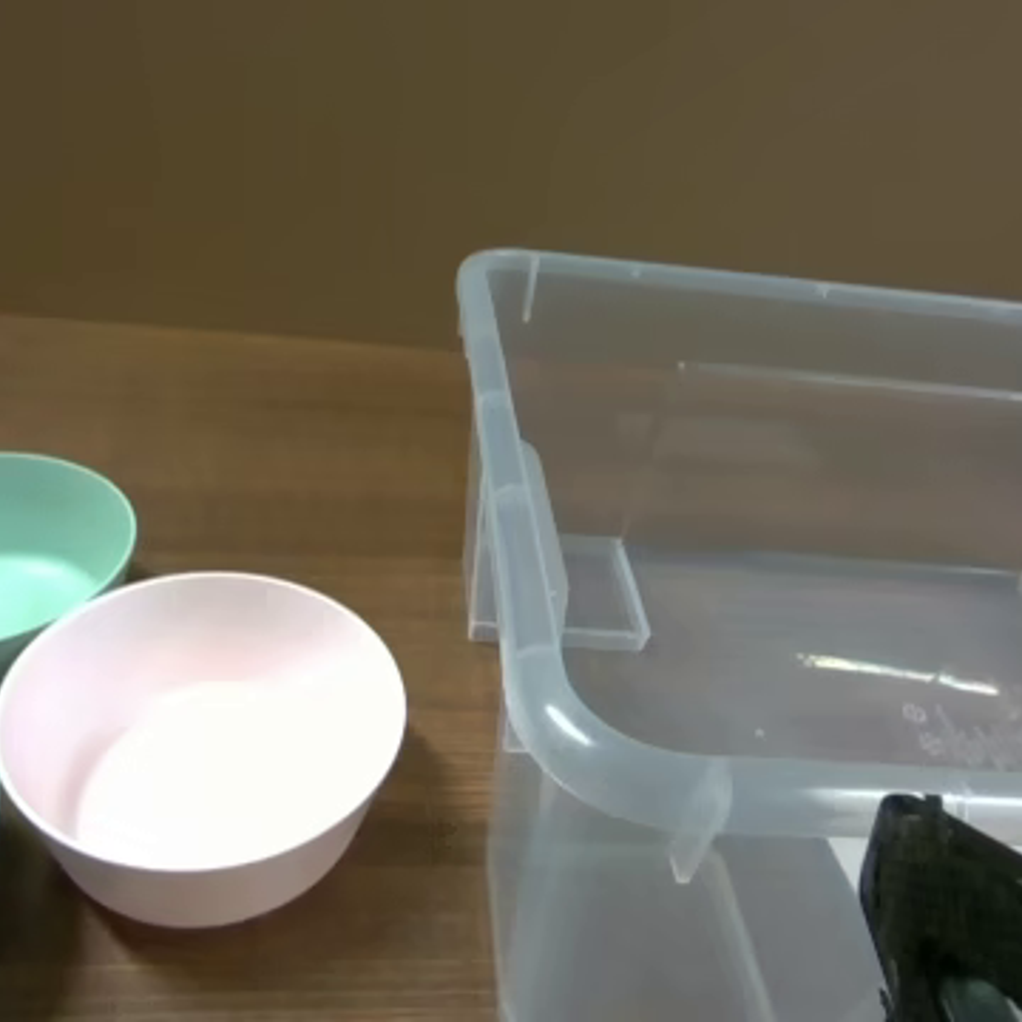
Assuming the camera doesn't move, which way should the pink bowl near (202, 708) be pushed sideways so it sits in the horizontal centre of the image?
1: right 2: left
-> 1
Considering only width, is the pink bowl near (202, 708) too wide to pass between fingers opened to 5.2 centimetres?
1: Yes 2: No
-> 1
